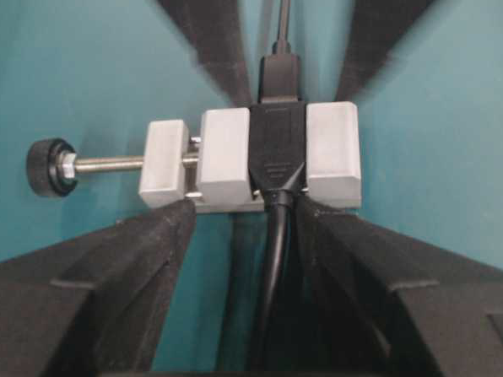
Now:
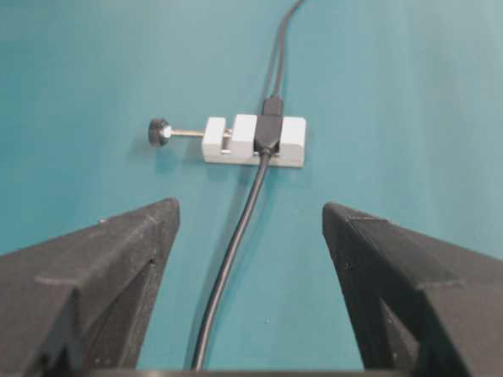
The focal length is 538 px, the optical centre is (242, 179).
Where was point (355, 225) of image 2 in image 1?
on the gripper
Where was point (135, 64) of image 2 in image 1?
[14, 1]
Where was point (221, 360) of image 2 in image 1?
out of view
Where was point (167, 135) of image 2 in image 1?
[70, 173]
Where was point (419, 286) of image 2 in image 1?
on the gripper
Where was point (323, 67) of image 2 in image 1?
out of view
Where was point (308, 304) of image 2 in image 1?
out of view
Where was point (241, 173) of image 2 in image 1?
[234, 232]
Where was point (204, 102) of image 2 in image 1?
[145, 67]
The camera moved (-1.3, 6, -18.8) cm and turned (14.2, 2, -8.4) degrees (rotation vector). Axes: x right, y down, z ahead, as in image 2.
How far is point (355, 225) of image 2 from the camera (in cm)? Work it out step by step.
In image 1: it moves with the camera, so can't triangulate
Depth by eye ≈ 11.7 cm
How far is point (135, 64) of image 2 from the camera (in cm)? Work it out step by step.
In image 1: (14, 1)
Lens distortion: small
Without the rotation = (14, 1) rotated by (-14.2, -2, 8.4) degrees = (23, 108)
Shift in x = 23 - 135 = -112 px
Pixels from centre = 23 - 242 = -219 px
Depth = (focal length · move right - pixels from centre · move ahead) / shift = (538 · (-1.3) - (-219) · (-18.8)) / (-112) = (-699.4 - 4117.2) / (-112) = -4816.6 / (-112) = 43.0 cm
